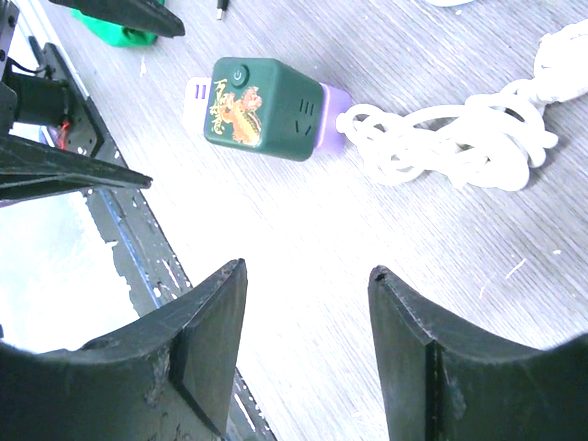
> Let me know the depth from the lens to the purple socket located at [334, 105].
28.7 cm.
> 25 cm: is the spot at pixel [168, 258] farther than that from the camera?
Yes.
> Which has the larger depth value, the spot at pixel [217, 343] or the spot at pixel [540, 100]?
The spot at pixel [540, 100].
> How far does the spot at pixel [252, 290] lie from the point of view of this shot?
37.7 cm.
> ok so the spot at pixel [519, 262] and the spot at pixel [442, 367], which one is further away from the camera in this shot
The spot at pixel [519, 262].
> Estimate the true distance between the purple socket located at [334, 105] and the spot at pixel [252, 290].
18.7 cm.
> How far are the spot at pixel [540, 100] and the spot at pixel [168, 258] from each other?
38.1 cm.
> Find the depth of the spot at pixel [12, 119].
22.4 cm.
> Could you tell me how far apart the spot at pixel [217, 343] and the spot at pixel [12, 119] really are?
19.9 cm.
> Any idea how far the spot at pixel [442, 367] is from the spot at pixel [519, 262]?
20.7 cm.
